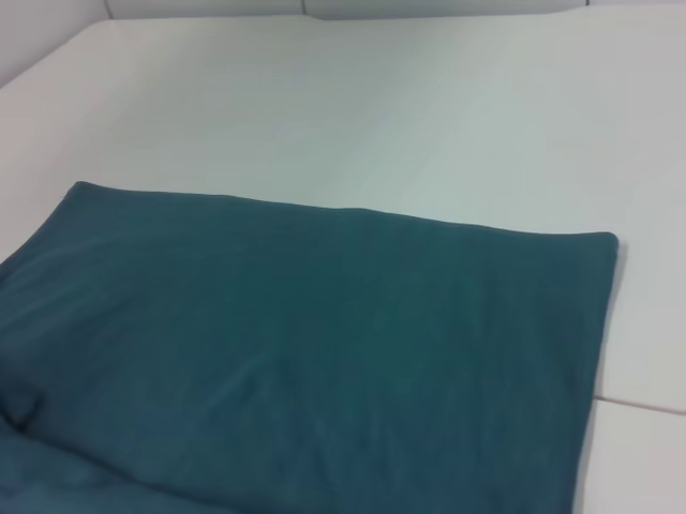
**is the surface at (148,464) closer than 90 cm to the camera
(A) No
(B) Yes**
(B) Yes

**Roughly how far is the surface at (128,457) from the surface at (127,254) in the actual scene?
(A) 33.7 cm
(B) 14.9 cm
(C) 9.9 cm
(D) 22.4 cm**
(D) 22.4 cm

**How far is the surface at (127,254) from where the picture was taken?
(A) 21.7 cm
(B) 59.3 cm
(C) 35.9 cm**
(B) 59.3 cm

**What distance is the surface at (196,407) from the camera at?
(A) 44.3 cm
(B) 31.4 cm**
(A) 44.3 cm

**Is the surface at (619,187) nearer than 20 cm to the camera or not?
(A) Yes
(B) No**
(B) No

